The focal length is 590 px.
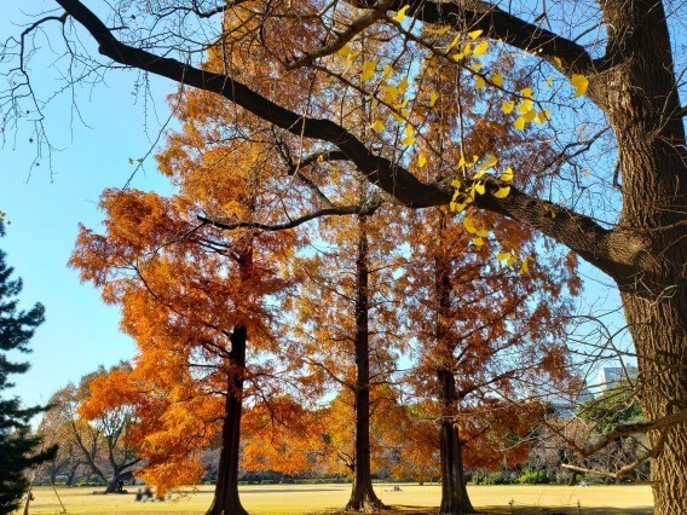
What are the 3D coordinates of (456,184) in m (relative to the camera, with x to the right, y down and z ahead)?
(0.38, -0.25, 1.98)

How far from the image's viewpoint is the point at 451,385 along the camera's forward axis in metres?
13.9

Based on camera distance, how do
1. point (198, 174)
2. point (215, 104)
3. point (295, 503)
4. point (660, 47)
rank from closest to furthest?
1. point (660, 47)
2. point (198, 174)
3. point (215, 104)
4. point (295, 503)

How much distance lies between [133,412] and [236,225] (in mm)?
9463

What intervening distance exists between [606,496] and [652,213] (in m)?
24.0

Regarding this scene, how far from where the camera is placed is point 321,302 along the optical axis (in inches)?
582

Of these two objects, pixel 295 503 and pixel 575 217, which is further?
pixel 295 503

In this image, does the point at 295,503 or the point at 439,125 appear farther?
the point at 295,503

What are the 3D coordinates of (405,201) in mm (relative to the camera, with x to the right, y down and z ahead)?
(432, -389, 4065)

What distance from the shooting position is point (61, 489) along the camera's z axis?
47.4 m

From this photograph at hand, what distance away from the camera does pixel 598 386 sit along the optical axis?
2.80m

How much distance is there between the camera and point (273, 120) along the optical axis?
3792mm

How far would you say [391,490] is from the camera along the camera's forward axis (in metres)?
33.9

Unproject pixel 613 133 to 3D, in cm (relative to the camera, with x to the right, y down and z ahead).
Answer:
(182, -83, 392)

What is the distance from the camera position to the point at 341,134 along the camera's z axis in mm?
3746

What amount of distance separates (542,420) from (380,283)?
1161cm

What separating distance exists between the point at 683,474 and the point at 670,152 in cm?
191

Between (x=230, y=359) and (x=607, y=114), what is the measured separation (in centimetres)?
1110

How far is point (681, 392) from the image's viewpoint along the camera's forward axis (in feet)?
10.7

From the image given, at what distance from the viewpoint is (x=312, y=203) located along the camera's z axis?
5.77 meters

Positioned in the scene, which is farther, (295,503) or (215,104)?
(295,503)

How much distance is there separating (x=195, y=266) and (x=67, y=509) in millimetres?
12411

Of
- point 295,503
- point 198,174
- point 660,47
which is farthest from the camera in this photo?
point 295,503
